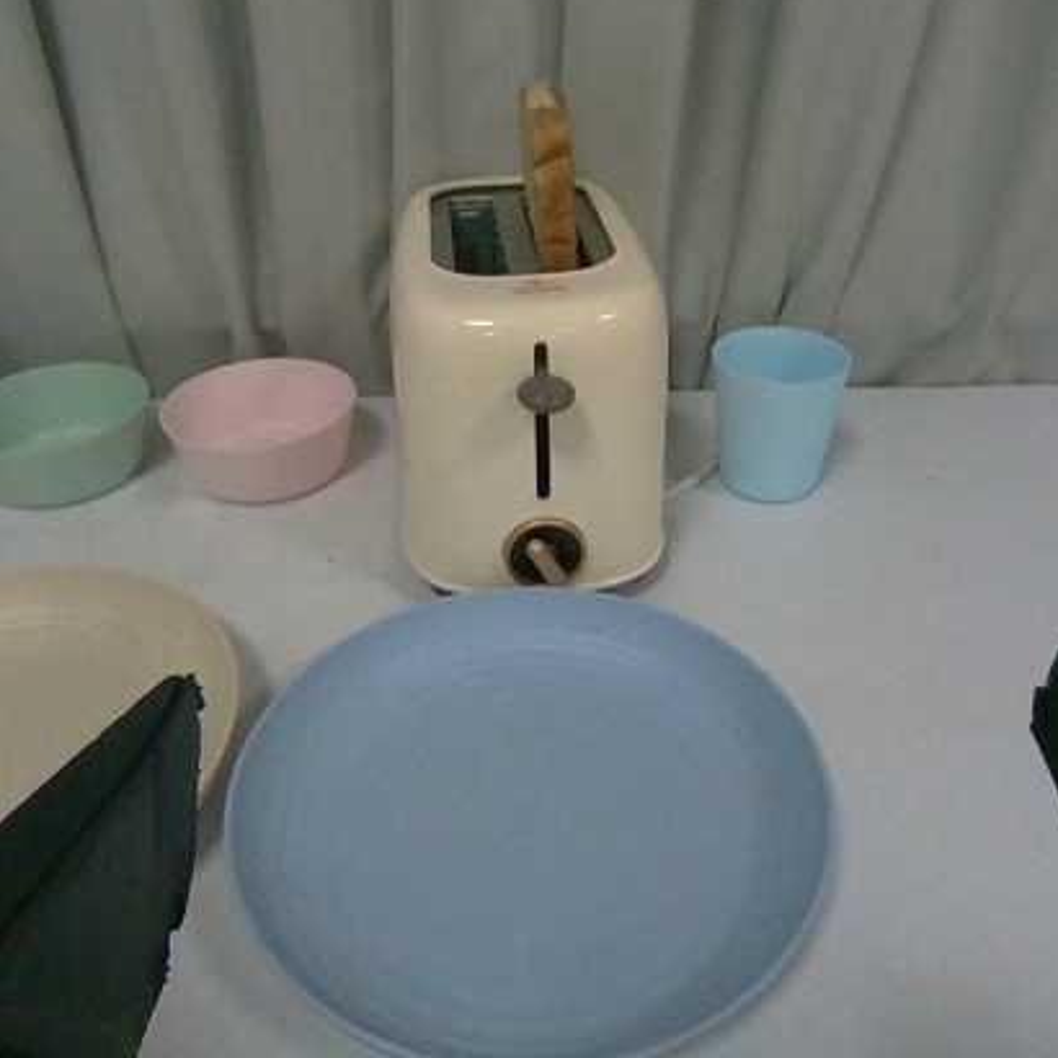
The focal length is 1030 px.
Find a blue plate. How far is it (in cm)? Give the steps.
Position in the image: (530, 819)
Endpoints: (225, 823), (829, 823)
Apparent size = 829 − 225 = 604 px
Real size ≈ 22.2 cm
Distance = focal length × real size / apparent size = 1030 × 22.2 / 604 = 37.9 cm
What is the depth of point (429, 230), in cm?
53.6
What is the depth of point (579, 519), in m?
0.48
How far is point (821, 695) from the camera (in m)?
0.46
